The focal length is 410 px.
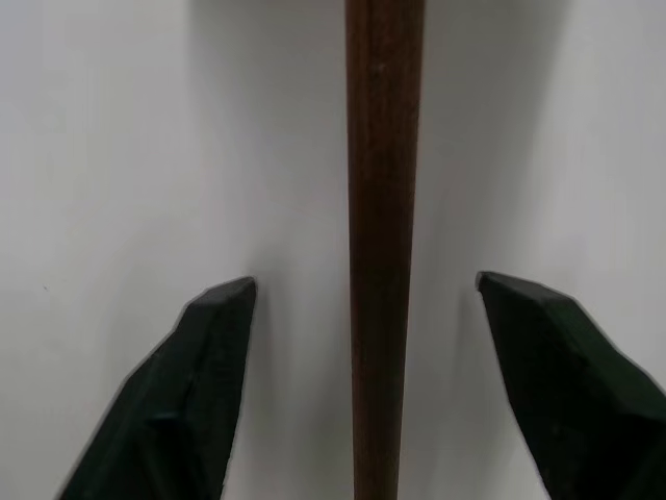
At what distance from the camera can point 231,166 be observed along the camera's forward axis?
98 mm

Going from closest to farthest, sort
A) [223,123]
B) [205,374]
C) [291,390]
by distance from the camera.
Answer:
[205,374]
[223,123]
[291,390]

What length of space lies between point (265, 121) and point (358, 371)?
0.059 m

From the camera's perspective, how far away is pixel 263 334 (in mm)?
111

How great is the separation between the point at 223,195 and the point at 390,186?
0.153 ft

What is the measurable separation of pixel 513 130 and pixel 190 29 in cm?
7.9

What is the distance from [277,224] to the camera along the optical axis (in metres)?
0.102

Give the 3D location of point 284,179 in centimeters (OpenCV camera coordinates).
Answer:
(-1.0, -1.7, 9.9)

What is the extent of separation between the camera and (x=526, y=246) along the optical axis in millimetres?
111

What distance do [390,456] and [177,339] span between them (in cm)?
6.0

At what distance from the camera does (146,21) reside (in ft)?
0.292

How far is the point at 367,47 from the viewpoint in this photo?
6.3 centimetres

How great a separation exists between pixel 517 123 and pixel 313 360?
8.1 centimetres

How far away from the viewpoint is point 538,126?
102 mm

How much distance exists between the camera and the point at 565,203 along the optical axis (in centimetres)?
11.0

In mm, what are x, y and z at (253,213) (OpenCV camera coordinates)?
(-18, -9, 101)

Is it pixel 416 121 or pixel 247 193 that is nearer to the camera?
pixel 416 121

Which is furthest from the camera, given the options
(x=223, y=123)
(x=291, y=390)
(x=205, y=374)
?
(x=291, y=390)

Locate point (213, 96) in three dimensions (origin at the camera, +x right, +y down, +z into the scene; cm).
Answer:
(-2.6, -3.5, 9.4)

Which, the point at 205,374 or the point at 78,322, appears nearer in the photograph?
the point at 205,374

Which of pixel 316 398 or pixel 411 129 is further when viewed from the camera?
pixel 316 398

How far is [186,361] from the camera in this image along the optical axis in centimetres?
6.5
